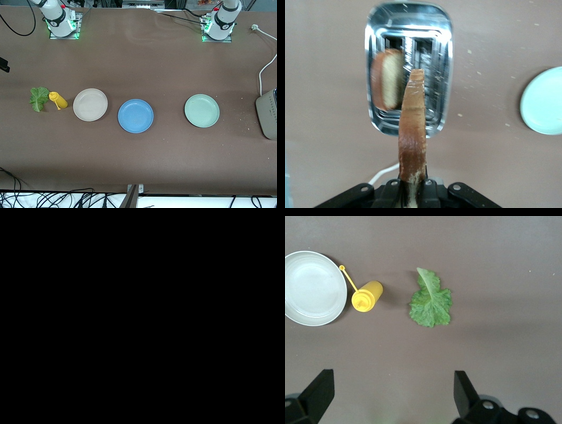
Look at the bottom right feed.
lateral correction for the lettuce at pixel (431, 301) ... Right 7 cm.
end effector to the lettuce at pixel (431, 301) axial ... 38 cm.
